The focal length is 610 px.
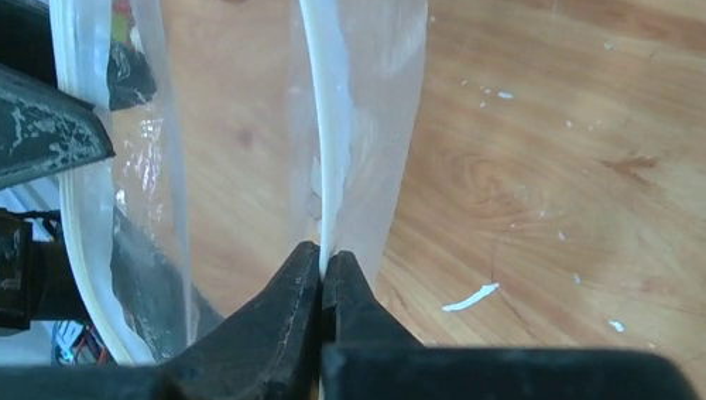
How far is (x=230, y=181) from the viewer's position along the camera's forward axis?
1.443 feet

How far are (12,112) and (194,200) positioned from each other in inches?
12.89

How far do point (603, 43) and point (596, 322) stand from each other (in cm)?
13.1

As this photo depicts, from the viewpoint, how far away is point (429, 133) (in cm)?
34.1

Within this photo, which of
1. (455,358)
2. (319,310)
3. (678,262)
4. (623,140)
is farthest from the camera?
(623,140)

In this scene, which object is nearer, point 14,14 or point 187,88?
point 14,14

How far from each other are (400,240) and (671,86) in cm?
15.5

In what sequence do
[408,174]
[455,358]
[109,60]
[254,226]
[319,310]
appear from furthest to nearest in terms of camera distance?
1. [254,226]
2. [408,174]
3. [109,60]
4. [319,310]
5. [455,358]

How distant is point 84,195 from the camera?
158 millimetres

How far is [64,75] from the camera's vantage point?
0.153 metres

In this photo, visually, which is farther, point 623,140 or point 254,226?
point 254,226

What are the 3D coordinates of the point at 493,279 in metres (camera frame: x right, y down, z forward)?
(0.070, 0.039, 0.305)

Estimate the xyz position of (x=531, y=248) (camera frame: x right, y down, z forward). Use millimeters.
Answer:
(87, 23, 295)

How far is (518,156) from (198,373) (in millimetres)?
259

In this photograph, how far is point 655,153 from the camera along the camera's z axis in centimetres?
26.7

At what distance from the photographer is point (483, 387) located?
33mm

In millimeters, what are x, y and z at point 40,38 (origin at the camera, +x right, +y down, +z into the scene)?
(-87, -45, 167)

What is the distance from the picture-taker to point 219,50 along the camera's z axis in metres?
0.471

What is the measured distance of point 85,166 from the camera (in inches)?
6.18

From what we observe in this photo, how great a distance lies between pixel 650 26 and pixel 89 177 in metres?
0.248

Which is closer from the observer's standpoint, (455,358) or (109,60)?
(455,358)

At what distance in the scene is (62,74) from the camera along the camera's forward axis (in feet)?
0.503

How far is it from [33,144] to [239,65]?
1.055 ft
